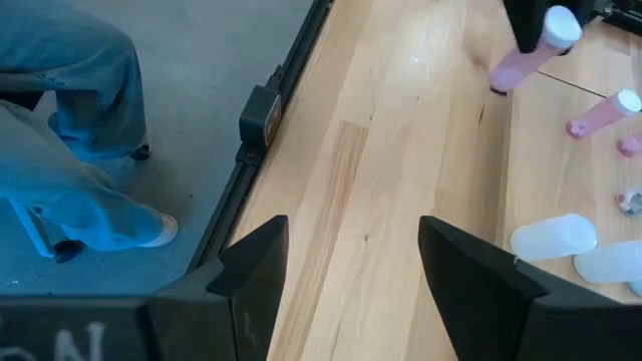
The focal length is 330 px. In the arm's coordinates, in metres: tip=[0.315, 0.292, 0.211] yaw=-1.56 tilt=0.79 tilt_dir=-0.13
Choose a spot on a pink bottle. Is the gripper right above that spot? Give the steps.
Pink bottle: pixel (560, 36)
Spot straight below the gripper: (296, 295)
Offset right in the image ≈ 0.148 m
Offset up in the image ≈ 0.142 m
Image right, in the arm's axes = (cos(yaw), sin(yaw)) = (cos(-1.56), sin(-1.56)) = (0.011, -1.000)
Image up, in the arm's axes = (-sin(yaw), cos(yaw)) = (1.000, 0.011)
Move = offset right × image right + offset up × image up = 0.148 × (0.011, -1.000) + 0.142 × (1.000, 0.011) = (0.144, -0.146) m
New position = tip + move = (0.315, 0.292) + (0.144, -0.146) = (0.459, 0.146) m
Length of the move = √(0.144² + (-0.146)²) = 0.205 m
Lined up (within 0.02 m)? 0.205 ≥ 0.02, so no
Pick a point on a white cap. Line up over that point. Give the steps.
White cap: pixel (627, 103)
Spot straight below the gripper: (296, 295)
Offset right in the image ≈ 0.320 m
Offset up in the image ≈ 0.179 m
Image right, in the arm's axes = (cos(yaw), sin(yaw)) = (cos(-1.56), sin(-1.56)) = (0.011, -1.000)
Image up, in the arm's axes = (-sin(yaw), cos(yaw)) = (1.000, 0.011)
Move = offset right × image right + offset up × image up = 0.320 × (0.011, -1.000) + 0.179 × (1.000, 0.011) = (0.183, -0.318) m
New position = tip + move = (0.315, 0.292) + (0.183, -0.318) = (0.498, -0.026) m
Length of the move = √(0.183² + (-0.318)²) = 0.367 m
Already lined up (within 0.02 m)? 0.367 ≥ 0.02, so no
